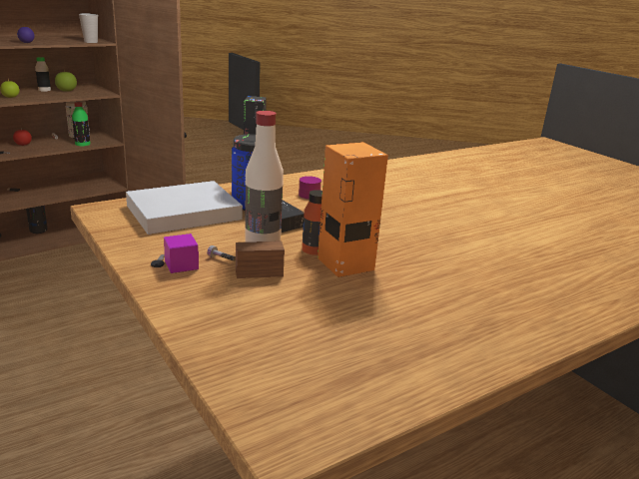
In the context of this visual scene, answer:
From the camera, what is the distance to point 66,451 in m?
1.478

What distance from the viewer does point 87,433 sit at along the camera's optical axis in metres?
1.537

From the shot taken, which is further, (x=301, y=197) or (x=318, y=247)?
(x=301, y=197)

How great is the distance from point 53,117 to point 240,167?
1757mm

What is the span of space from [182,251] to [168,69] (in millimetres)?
1484

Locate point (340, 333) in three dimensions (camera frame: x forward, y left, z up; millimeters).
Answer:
(788, -29, -125)

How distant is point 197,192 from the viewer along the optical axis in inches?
44.97

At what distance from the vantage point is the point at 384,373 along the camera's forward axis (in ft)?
2.349

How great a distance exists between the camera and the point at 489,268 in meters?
0.990

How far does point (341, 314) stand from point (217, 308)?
6.86 inches

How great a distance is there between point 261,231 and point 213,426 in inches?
15.29

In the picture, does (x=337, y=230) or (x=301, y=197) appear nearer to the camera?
(x=337, y=230)

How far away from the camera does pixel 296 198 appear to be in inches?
48.43

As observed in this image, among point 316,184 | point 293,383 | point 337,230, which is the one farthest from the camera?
point 316,184

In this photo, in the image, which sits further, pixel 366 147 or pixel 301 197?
pixel 301 197

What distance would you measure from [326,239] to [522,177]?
0.727 meters

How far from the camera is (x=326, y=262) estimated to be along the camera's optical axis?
95.5cm

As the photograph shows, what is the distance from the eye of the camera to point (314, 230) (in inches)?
38.43

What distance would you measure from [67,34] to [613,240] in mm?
2227

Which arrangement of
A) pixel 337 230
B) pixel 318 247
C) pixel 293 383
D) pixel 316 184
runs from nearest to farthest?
pixel 293 383 → pixel 337 230 → pixel 318 247 → pixel 316 184

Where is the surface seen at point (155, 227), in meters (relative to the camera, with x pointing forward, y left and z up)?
(1.026, 0.285, 0.022)

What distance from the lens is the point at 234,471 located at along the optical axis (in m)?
1.455

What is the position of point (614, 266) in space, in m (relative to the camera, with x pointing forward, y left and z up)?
(1.028, -0.512, -0.048)
